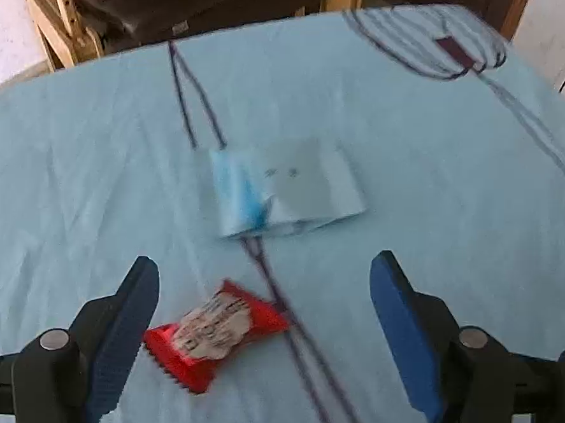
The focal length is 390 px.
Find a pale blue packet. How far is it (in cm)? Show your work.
Position in the image: (282, 188)
Edges: (213, 197), (355, 179)
Size in pixels = sqrt((355 - 213)^2 + (197 - 179)^2) = 143 px
True size: about 6.6 cm
Depth = focal length * true size / size in pixels = 390 * 6.6 / 143 = 18.0 cm
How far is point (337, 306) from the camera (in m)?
0.15
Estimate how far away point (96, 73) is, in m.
0.23
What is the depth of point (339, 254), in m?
0.17
